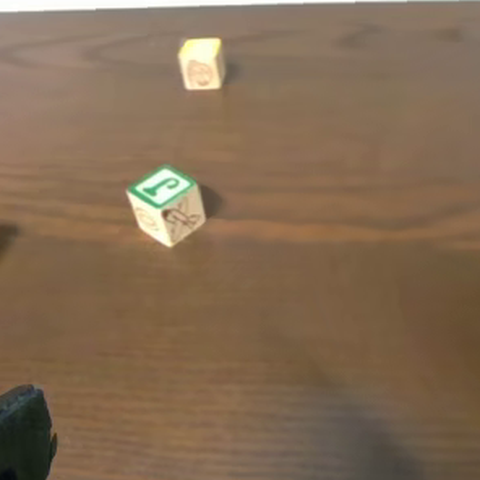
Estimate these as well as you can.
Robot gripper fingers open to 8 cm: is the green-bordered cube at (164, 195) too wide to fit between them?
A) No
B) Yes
A
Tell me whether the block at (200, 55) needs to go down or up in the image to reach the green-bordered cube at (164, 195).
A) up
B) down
B
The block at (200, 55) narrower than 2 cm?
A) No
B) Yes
A
